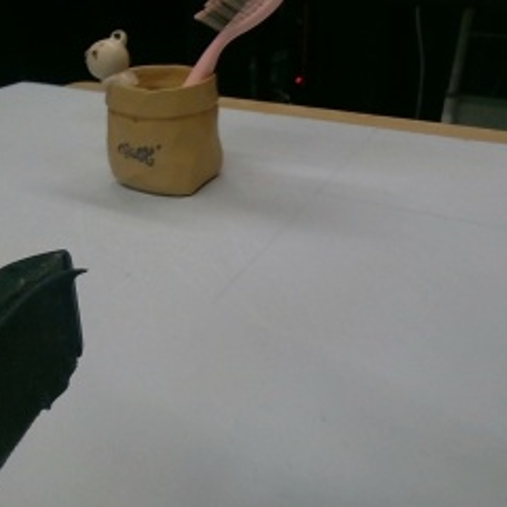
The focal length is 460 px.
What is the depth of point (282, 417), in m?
0.174
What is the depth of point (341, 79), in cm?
181.4
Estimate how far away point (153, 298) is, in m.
0.234
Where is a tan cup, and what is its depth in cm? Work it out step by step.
Pixel: (165, 148)
Edge pixels: (107, 133), (215, 129)
Size in pixels = √((215 - 107)² + (133 - 129)²) = 108 px
True size ≈ 7.5 cm
Depth = focal length · true size / size in pixels = 460 · 7.5 / 108 = 31.9 cm
